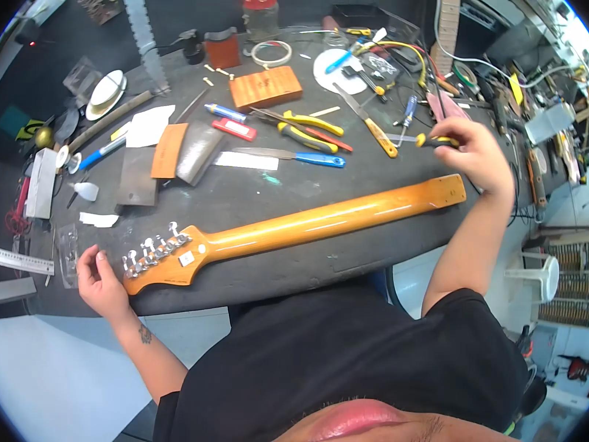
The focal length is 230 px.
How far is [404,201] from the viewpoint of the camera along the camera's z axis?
1.135 ft

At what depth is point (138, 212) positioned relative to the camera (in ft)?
1.11

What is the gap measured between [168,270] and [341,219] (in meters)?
0.28

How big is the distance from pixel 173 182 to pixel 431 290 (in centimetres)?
51.5

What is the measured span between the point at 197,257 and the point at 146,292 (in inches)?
5.46

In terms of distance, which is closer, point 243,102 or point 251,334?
point 251,334

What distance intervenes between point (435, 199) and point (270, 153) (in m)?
0.30

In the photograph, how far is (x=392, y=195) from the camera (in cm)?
35.7

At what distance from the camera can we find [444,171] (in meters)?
0.38

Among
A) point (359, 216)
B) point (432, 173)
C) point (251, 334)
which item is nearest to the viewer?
point (251, 334)

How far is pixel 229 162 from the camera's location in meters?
0.37

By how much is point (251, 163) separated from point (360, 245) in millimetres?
226

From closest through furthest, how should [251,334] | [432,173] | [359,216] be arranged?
[251,334] < [359,216] < [432,173]

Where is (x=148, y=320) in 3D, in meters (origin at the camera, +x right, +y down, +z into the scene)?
(-0.839, 0.575, 1.010)

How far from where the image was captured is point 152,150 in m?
0.31

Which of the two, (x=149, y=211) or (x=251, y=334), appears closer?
(x=251, y=334)

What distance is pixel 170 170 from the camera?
318 mm

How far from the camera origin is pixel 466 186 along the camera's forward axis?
1.207ft

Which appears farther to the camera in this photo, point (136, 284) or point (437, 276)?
point (437, 276)

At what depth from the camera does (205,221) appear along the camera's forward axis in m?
0.35

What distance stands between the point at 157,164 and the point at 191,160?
6.1 centimetres

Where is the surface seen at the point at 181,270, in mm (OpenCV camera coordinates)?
(-172, 76, 309)

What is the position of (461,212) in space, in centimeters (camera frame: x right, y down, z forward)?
(34.2, -1.7, 37.1)
